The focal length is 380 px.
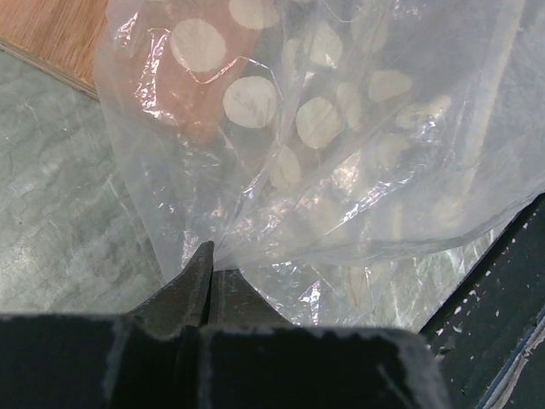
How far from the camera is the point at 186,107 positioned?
0.182 metres

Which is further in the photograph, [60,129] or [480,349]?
[480,349]

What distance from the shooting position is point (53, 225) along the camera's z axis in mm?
163

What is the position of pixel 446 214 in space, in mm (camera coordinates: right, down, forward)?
(112, 7, 257)

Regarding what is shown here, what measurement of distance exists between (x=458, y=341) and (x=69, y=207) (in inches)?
10.33

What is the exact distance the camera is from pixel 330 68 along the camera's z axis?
0.717 ft

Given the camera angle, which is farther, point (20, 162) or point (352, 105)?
point (352, 105)

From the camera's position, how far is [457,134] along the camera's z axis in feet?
0.847

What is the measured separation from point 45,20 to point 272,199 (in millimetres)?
134

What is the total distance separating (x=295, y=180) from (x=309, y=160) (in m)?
0.014

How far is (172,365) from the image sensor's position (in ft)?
0.150

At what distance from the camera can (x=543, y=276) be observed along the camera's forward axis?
0.321m

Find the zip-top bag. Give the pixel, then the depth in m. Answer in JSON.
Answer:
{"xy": [317, 127], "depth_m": 0.210}

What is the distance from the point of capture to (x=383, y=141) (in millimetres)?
227

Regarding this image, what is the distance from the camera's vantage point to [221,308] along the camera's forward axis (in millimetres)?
83

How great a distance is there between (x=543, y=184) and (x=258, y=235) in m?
0.251

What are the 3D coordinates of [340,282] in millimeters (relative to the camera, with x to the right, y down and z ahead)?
(40, 46, 228)

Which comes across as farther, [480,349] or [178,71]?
[480,349]
